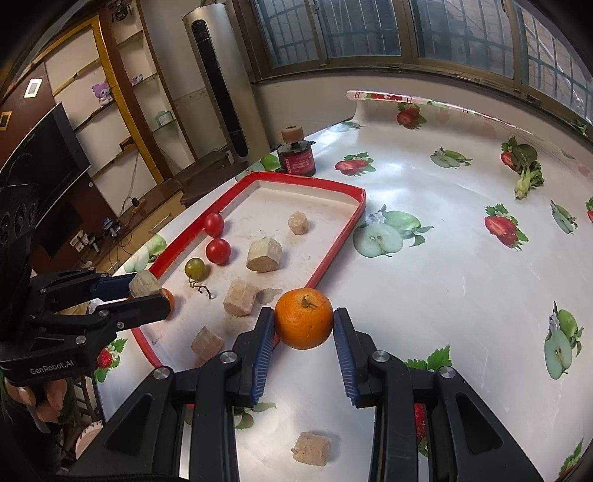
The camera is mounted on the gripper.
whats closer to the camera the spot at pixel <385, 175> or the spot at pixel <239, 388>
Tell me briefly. The spot at pixel <239, 388>, I think.
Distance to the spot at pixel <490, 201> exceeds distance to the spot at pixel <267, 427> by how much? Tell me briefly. About 107 mm further away.
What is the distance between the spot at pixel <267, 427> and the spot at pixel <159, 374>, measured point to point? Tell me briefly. Somewhere around 132 mm.
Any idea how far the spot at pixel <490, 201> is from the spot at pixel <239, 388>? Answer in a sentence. That's roughly 384 mm.
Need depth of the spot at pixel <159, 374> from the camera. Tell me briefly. Roughly 63 mm from the viewpoint.
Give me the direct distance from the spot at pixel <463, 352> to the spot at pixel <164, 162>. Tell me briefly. 2205 mm or so.
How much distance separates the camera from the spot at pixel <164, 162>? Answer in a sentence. That's 1629 mm.
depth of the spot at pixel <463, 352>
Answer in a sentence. The spot at pixel <463, 352> sits about 150 mm away.
